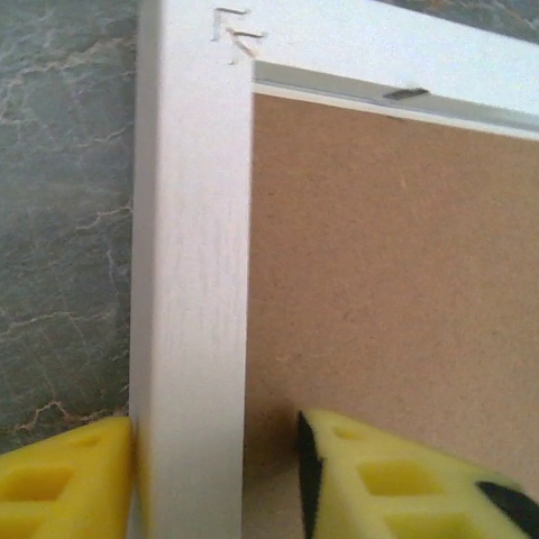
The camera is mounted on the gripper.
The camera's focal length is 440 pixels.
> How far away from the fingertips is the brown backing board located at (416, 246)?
~70 mm.
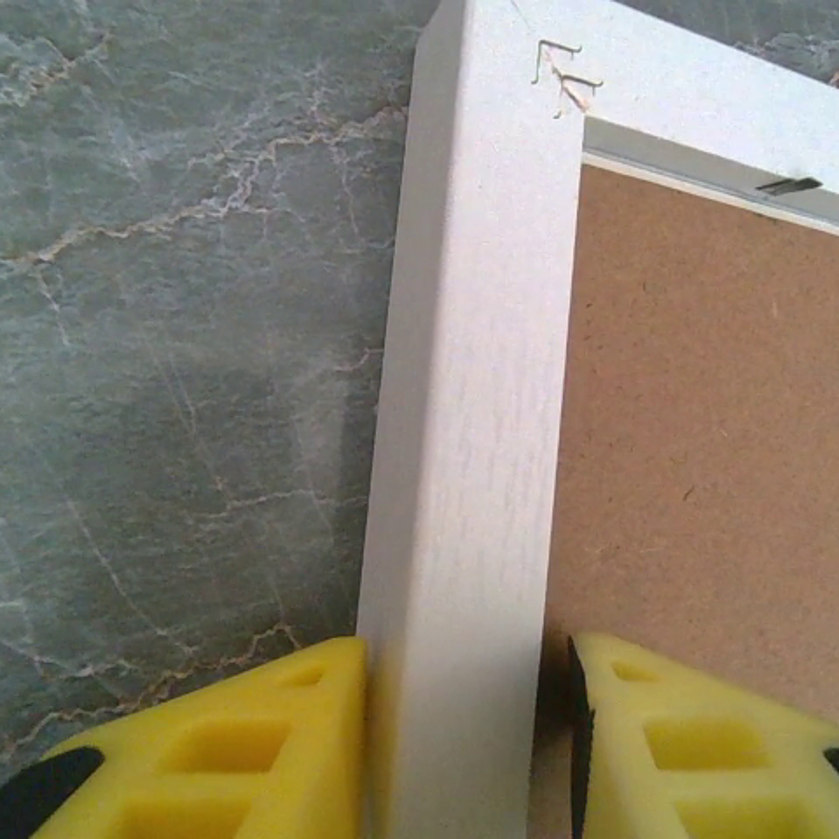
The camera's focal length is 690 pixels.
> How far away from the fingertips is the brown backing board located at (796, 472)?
~69 mm.
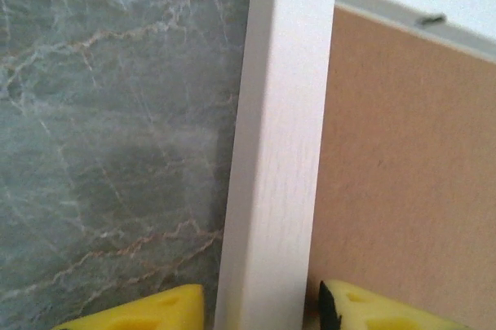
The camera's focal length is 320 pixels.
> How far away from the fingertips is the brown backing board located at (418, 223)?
~67 mm.
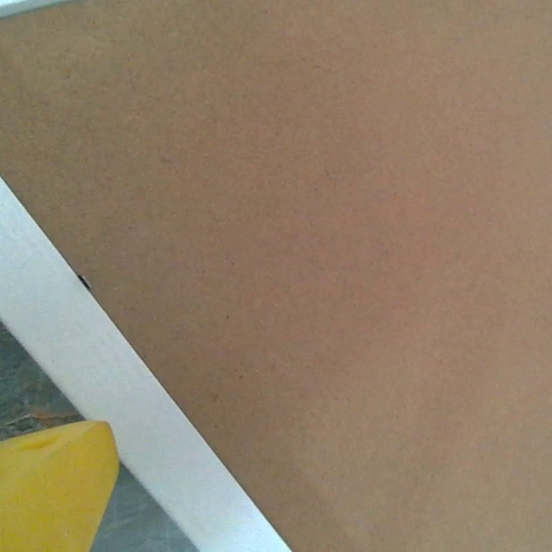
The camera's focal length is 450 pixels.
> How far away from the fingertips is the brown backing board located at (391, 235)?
~116 mm.
